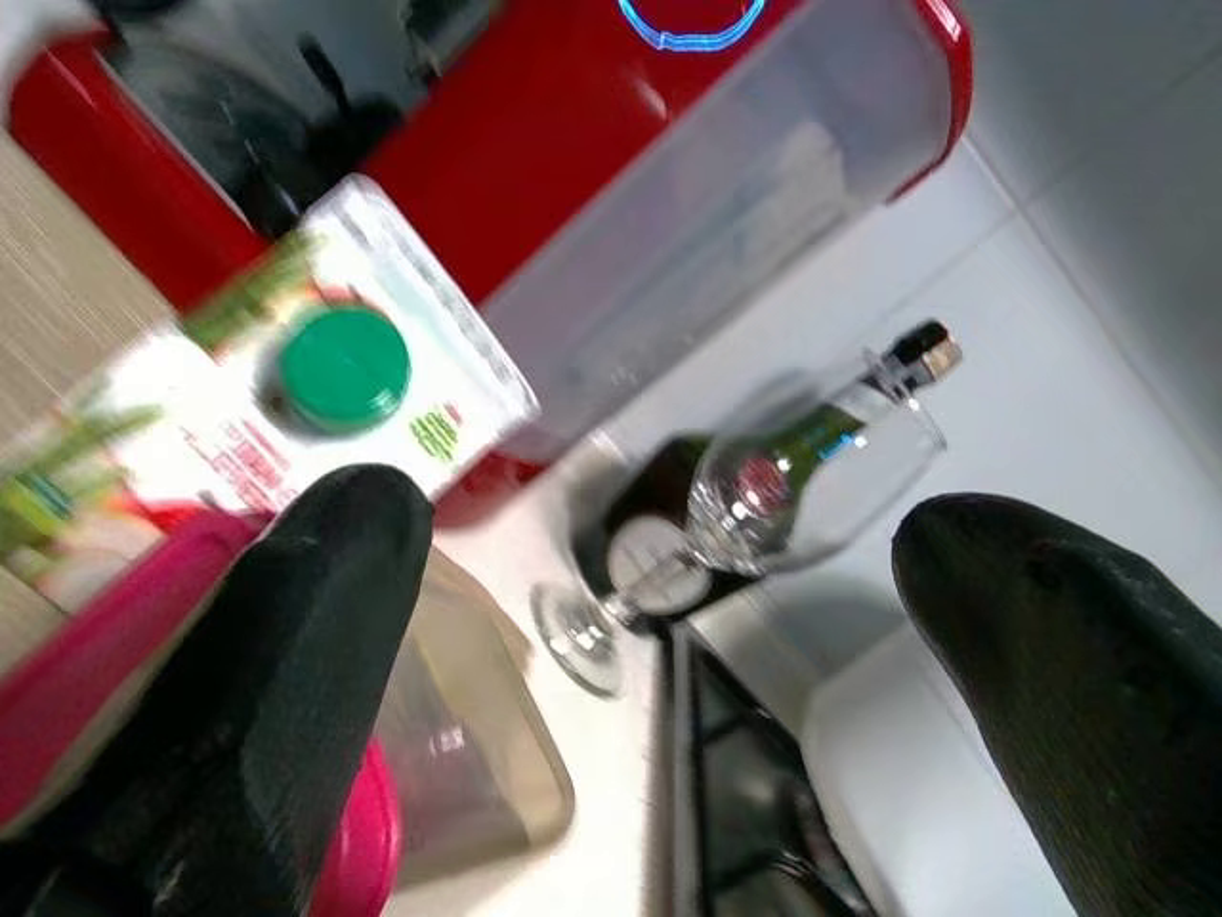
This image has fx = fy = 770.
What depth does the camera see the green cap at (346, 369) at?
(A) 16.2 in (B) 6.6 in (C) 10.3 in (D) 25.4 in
(B)
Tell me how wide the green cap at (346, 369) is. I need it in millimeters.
27 mm
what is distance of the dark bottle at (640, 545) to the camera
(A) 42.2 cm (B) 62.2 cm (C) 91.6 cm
(A)
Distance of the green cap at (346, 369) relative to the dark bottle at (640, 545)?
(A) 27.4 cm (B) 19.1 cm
(A)
